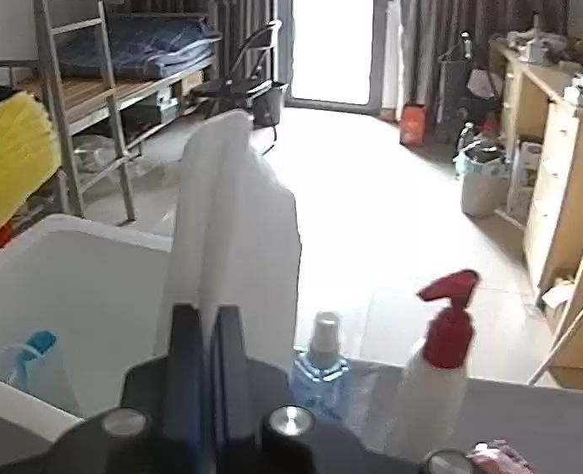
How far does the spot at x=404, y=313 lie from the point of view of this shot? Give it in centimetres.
About 176.5 cm
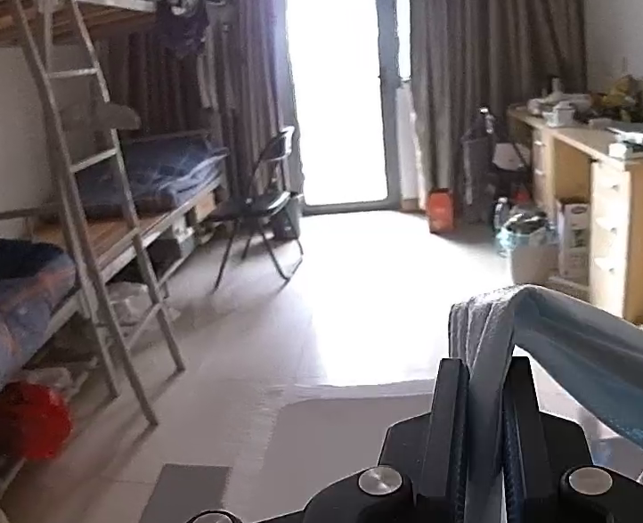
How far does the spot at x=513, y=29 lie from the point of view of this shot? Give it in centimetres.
About 323.0 cm
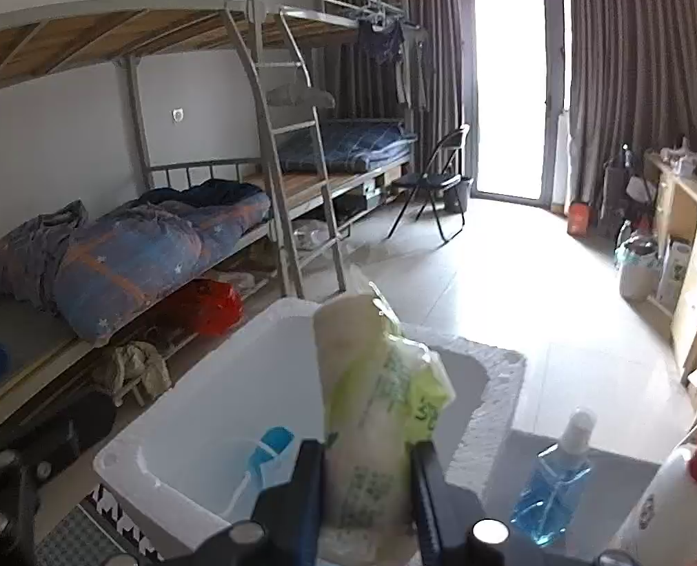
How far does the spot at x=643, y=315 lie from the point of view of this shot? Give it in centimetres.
About 183.3 cm
